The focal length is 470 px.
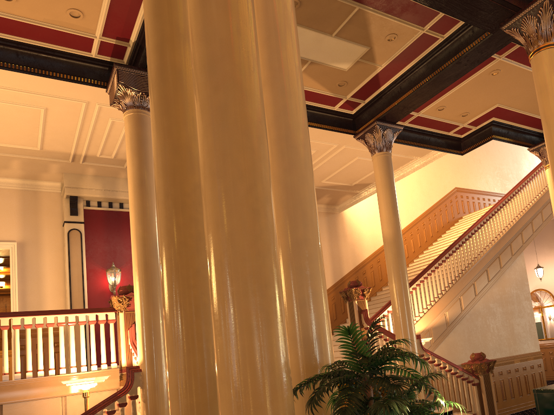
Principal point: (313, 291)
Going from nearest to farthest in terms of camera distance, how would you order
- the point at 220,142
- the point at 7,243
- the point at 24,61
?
the point at 220,142 < the point at 24,61 < the point at 7,243

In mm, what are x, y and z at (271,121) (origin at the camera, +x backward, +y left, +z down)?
(-3461, 328, -1252)

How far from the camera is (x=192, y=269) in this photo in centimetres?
285

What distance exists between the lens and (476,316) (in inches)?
438

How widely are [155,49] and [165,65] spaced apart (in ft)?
0.49

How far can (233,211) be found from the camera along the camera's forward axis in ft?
7.09

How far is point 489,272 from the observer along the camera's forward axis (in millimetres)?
11622

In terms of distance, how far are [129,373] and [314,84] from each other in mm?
5150

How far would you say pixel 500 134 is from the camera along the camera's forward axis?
9.81 metres

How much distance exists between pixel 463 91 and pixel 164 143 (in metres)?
6.90

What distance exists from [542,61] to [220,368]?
585 cm

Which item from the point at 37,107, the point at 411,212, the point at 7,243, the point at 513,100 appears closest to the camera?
the point at 37,107

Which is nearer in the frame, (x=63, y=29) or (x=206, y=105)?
(x=206, y=105)

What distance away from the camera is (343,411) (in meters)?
2.37

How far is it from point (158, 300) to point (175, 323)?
3269 mm

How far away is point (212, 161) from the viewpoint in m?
2.22

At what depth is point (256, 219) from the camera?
2.18m

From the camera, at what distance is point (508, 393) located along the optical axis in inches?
442

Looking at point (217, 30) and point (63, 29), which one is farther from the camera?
point (63, 29)

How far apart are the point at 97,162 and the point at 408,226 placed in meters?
9.83

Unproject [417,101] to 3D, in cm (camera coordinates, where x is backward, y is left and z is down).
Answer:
(-783, -168, -315)

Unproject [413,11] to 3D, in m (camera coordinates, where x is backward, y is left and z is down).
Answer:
(-6.12, -1.25, -3.64)

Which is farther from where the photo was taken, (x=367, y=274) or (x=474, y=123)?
(x=367, y=274)
